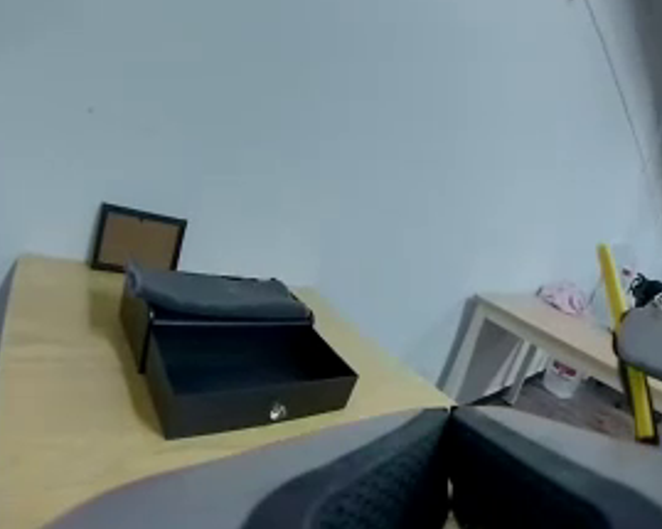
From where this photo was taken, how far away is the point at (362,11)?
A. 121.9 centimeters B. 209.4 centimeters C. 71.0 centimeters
C.
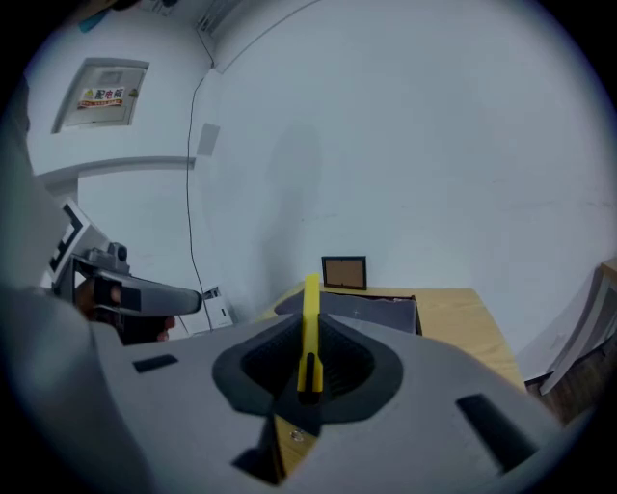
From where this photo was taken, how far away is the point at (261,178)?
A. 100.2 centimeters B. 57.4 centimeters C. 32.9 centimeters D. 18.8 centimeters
B.
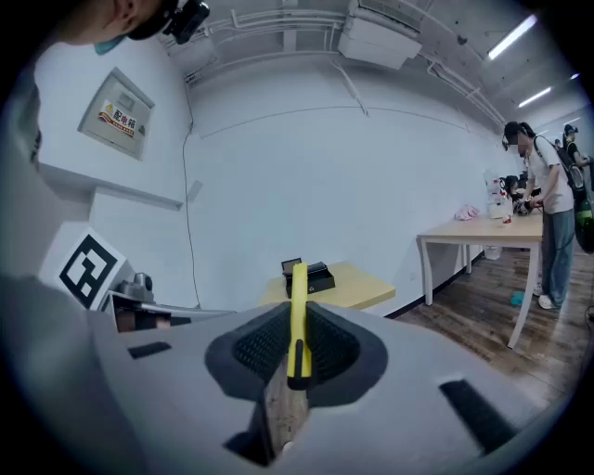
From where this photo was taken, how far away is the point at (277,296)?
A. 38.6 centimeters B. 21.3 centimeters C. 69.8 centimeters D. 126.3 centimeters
C.
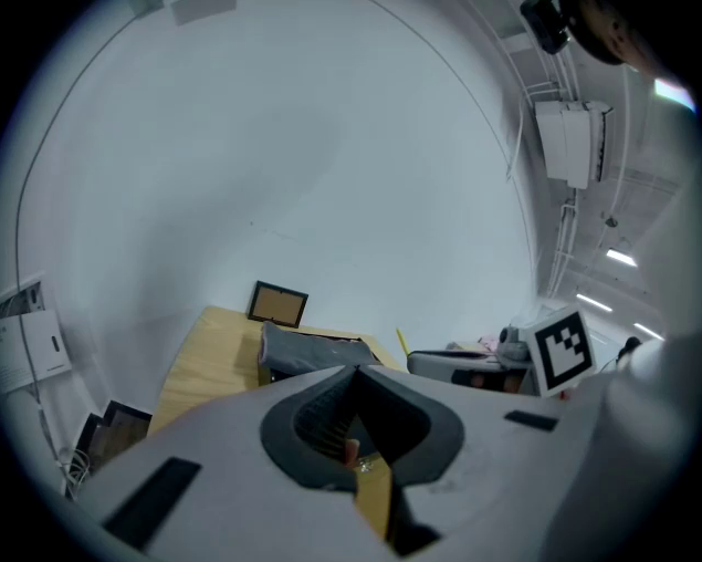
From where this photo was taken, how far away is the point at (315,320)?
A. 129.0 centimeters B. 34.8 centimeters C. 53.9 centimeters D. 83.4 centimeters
C.
